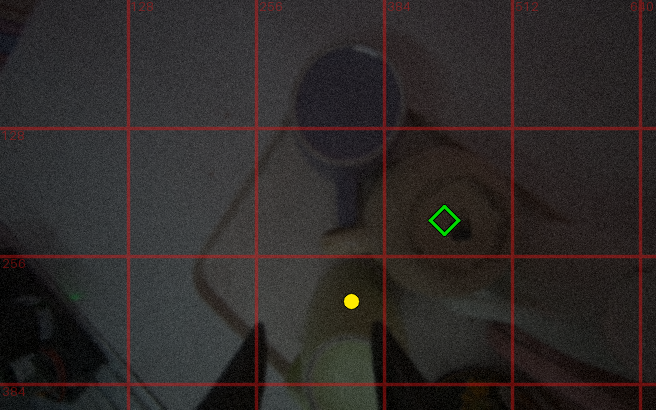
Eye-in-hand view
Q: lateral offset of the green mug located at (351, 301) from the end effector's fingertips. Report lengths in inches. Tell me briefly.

Just about 1.0 inches to the right.

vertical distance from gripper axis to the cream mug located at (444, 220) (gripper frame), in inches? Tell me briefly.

Estimate: 0.8 inches up.

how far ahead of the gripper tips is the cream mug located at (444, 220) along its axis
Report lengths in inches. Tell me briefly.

Approximately 2.1 inches.

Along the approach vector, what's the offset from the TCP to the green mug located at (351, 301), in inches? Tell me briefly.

2.0 inches more.

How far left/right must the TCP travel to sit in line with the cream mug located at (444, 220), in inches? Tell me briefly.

Close to 3.0 inches to the right.

